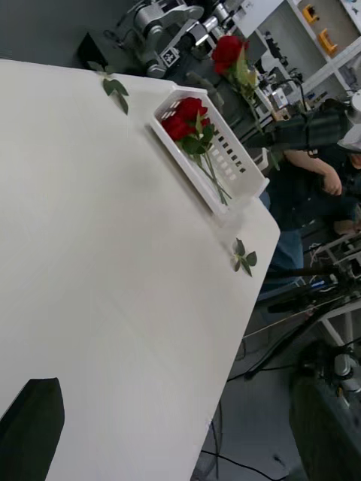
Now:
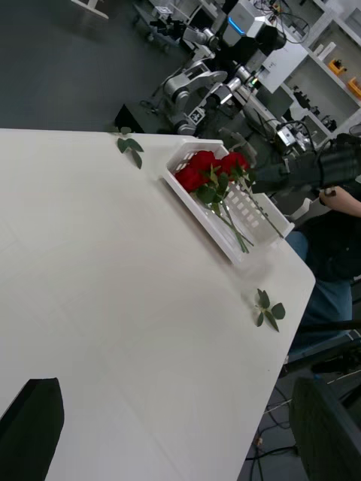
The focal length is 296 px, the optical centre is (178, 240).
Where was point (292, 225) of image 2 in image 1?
[267, 180]
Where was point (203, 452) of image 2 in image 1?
[197, 372]
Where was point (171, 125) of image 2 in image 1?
[140, 64]
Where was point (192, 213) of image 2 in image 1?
[177, 164]
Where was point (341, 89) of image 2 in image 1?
[312, 40]
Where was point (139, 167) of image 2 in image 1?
[126, 113]
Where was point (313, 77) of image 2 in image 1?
[286, 24]
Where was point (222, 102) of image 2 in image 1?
[197, 43]
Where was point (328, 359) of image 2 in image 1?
[282, 301]
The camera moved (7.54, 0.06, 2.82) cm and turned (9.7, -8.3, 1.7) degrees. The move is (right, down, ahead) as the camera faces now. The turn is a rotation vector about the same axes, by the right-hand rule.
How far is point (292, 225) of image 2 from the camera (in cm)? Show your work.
Match in image 1: (267, 180)
Lens distortion: small
With the camera's turn undone = (267, 180) rotated by (-9.7, 8.3, -1.7) degrees = (313, 226)
Shift in x = 313 - 292 = 21 px
Pixels from centre = 313 - 178 = 135 px
Depth = (focal length × move right - pixels from centre × move ahead) / shift = (296 × 7.54 - 135 × 2.82) / 21 = (2231.84 - 380.7) / 21 = 1851.14 / 21 = 88.1 cm
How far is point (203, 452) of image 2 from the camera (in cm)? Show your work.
Match in image 1: (197, 372)
Lens distortion: small
With the camera's turn undone = (197, 372) rotated by (-9.7, 8.3, -1.7) degrees = (250, 440)
Shift in x = 250 - 203 = 47 px
Pixels from centre = 250 - 178 = 72 px
Depth = (focal length × move right - pixels from centre × move ahead) / shift = (296 × 7.54 - 72 × 2.82) / 47 = (2231.84 - 203.04) / 47 = 2028.8 / 47 = 43.2 cm
